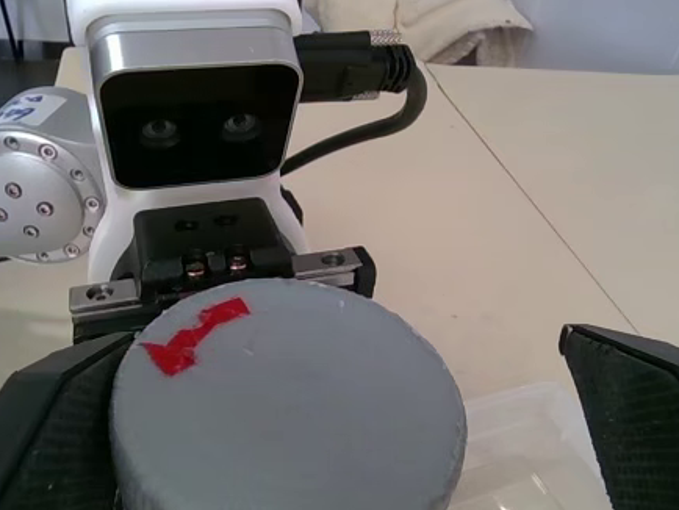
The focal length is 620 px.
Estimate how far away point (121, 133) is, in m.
0.129
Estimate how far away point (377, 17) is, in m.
1.139
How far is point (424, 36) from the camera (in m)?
1.108
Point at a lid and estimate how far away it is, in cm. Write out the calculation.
Pixel: (291, 427)
Edges: (113, 438), (465, 438)
Span in pixels = 465 - 113 = 352 px
Physical span: about 4.5 cm
Distance from the camera = focal length * physical span / span in pixels = 620 * 4.5 / 352 = 7.9 cm
